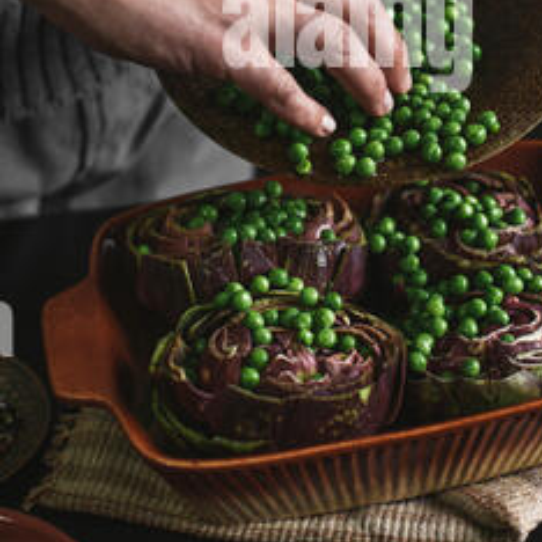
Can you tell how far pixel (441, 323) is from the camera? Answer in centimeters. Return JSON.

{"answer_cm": 70.0}

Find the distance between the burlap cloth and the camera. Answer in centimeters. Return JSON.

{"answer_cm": 68.5}

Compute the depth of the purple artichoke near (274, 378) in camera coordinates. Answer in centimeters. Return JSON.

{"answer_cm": 66.9}

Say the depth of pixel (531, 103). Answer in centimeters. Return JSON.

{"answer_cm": 73.7}

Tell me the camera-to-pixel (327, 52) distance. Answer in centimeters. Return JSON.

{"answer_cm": 70.5}

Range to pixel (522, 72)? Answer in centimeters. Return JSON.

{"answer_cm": 75.2}

